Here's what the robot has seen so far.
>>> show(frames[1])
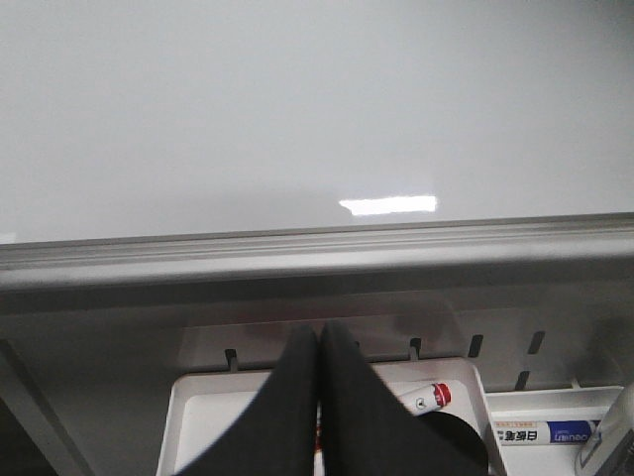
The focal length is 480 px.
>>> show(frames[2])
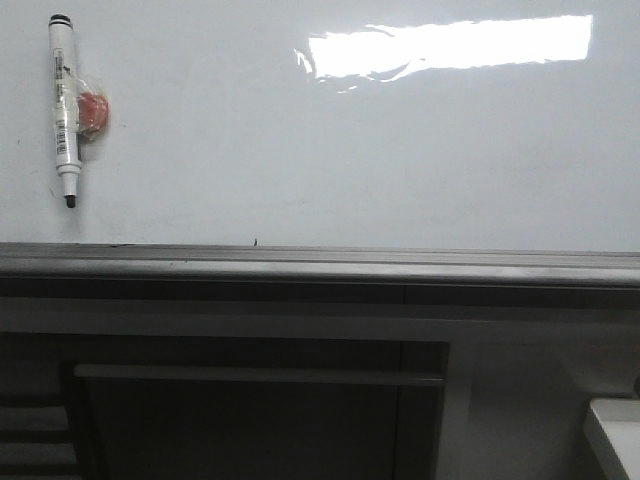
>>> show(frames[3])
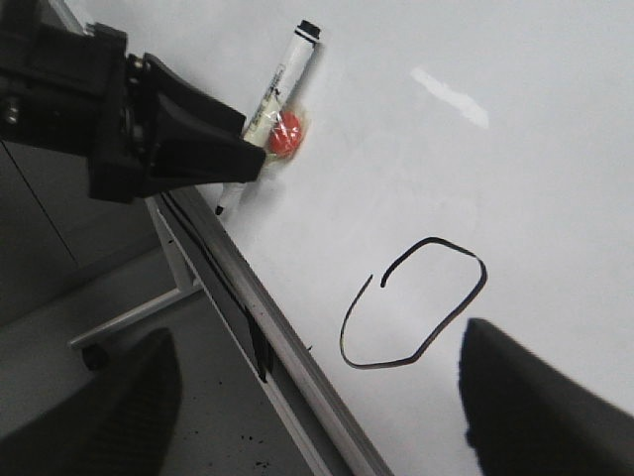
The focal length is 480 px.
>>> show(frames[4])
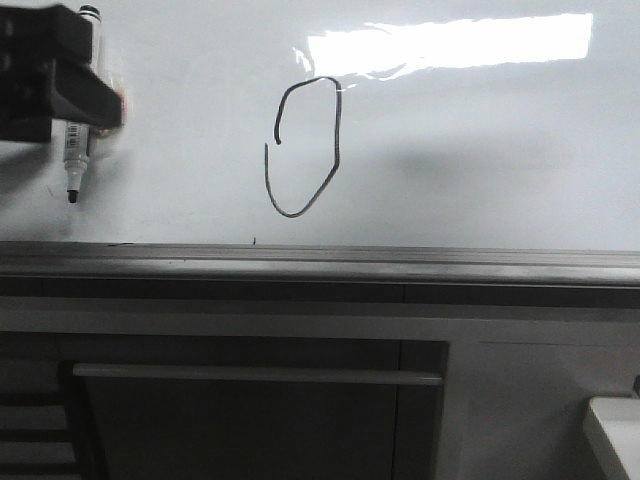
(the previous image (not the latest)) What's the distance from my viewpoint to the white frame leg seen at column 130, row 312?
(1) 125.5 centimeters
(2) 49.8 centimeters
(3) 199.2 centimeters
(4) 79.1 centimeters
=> (1)
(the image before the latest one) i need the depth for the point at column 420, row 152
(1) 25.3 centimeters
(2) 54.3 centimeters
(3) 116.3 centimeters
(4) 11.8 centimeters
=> (1)
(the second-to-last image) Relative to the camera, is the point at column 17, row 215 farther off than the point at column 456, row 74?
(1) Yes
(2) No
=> (1)
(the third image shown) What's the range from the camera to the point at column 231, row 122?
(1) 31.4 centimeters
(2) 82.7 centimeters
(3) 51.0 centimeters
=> (1)
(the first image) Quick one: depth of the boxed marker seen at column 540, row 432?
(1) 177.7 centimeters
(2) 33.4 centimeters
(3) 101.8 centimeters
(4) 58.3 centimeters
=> (2)
